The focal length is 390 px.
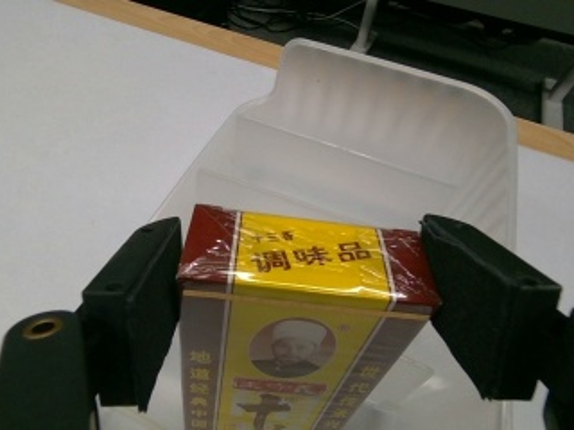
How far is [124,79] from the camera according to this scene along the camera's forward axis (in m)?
0.33

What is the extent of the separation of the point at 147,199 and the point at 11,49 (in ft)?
0.74

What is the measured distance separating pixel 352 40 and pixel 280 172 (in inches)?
66.19

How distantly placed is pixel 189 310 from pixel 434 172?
0.656 ft

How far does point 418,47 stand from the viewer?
1755 millimetres

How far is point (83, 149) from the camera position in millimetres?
276

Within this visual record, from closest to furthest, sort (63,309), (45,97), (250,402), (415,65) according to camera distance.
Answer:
1. (250,402)
2. (63,309)
3. (45,97)
4. (415,65)

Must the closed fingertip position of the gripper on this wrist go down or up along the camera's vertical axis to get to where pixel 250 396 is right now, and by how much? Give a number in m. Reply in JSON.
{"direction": "down", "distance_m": 0.044}

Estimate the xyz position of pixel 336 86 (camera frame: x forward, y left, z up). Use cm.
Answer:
(23.1, -2.9, 7.5)

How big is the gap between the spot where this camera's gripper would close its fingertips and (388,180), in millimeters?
121

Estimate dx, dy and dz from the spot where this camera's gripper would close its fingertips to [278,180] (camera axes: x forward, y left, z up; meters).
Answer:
(0.134, 0.009, 0.029)

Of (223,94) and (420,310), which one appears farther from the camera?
(223,94)

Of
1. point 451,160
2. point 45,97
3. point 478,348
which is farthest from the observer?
point 45,97

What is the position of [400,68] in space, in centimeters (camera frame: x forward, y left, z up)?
(21.3, -6.1, 7.9)

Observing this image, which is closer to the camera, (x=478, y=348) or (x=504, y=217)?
(x=478, y=348)

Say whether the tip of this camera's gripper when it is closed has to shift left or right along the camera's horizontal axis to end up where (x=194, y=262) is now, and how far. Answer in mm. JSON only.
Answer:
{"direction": "left", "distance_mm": 21}

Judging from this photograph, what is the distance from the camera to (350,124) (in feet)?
0.80

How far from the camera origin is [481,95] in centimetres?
20.3

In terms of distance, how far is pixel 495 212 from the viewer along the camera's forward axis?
167 mm

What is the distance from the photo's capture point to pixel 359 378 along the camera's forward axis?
0.322ft

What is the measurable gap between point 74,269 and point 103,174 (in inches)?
2.94

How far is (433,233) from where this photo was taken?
0.287 feet

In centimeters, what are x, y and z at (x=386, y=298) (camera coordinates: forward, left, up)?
(7.7, -1.9, -1.6)

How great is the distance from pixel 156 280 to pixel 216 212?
2.0cm

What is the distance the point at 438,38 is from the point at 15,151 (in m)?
1.96

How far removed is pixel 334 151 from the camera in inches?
8.52

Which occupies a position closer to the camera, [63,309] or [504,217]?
[504,217]
